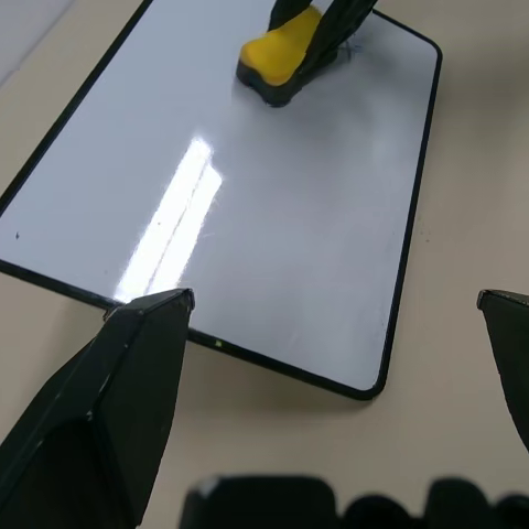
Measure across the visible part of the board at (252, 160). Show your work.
Actual size ≈ 15.8 cm
Edges: (73, 97), (413, 217)
Size in the image = √((413 - 73)² + (217 - 97)²) = 361 px
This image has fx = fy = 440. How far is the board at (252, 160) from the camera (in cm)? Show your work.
Depth = focal length · actual size / size in the image = 440 · 15.8 / 361 = 19.3 cm
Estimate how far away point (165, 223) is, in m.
0.165
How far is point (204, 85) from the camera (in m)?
0.195
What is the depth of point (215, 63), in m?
0.202
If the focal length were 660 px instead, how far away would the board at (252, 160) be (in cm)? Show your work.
Depth = focal length · actual size / size in the image = 660 · 15.8 / 361 = 28.9 cm
